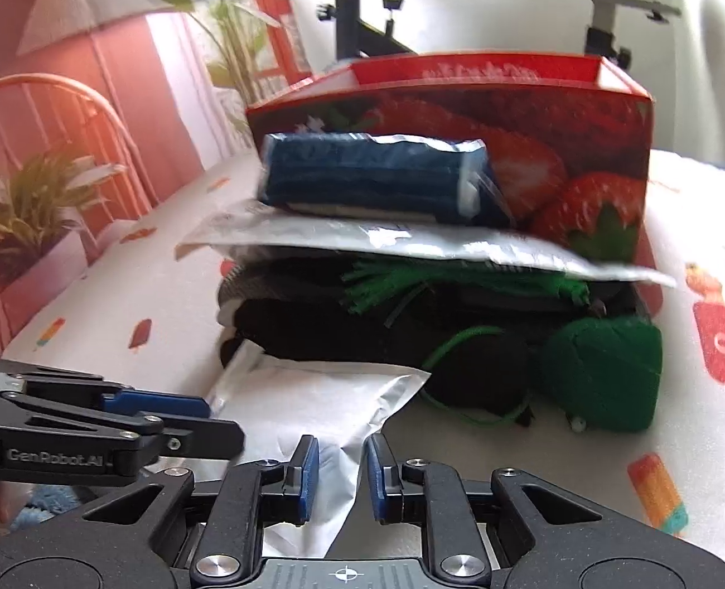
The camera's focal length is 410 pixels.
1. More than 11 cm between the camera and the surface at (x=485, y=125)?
Yes
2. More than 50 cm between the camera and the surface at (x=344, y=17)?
Yes
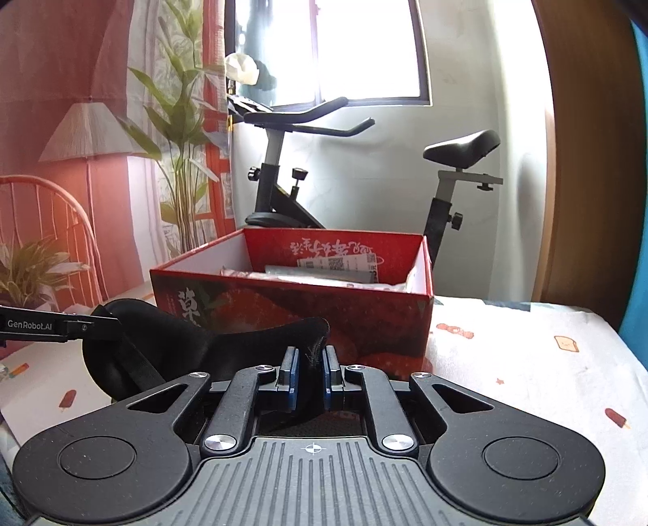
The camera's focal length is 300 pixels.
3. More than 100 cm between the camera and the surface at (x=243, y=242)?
No
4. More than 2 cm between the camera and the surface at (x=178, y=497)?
Yes
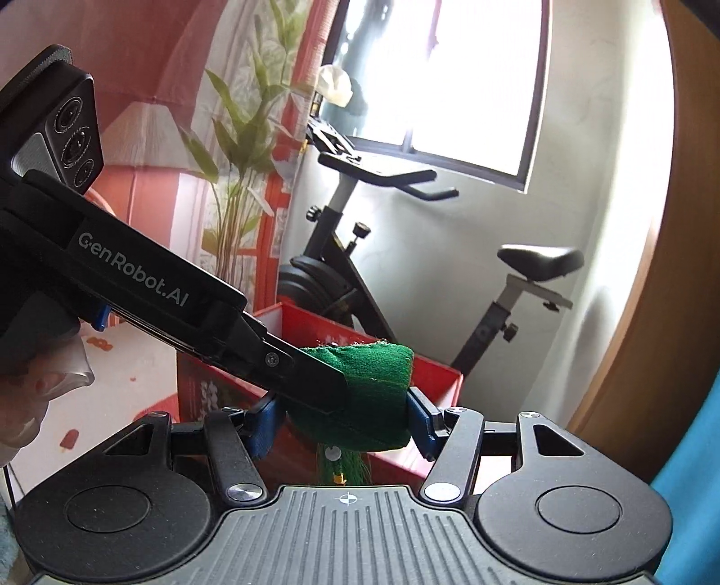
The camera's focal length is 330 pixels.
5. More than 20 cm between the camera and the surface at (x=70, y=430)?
Yes
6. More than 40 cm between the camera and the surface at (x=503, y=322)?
Yes
